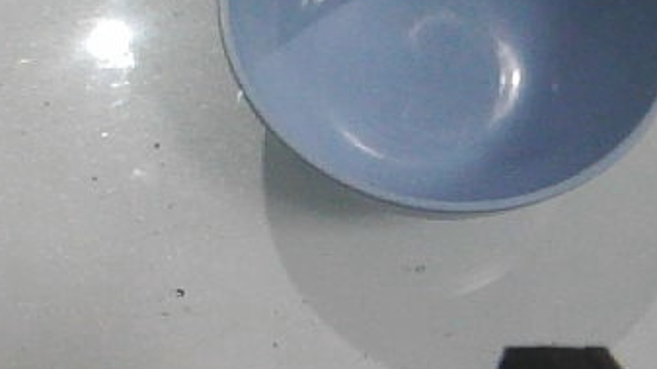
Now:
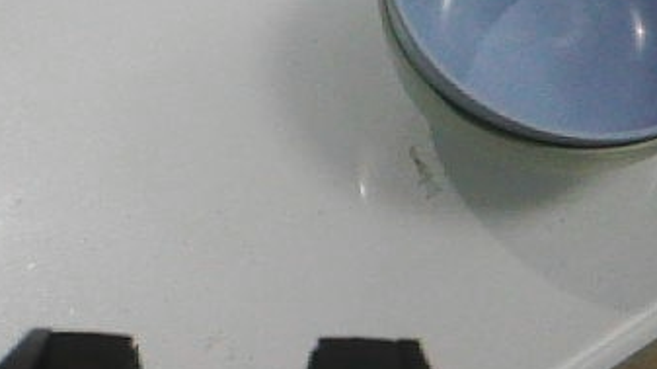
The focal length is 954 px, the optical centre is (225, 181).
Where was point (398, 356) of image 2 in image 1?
on the gripper
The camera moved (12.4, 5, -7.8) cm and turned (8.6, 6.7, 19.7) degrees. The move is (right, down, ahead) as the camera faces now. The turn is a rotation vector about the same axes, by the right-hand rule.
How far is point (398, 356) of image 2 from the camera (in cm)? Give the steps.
In image 1: it moves with the camera, so can't triangulate
Depth ≈ 10.9 cm
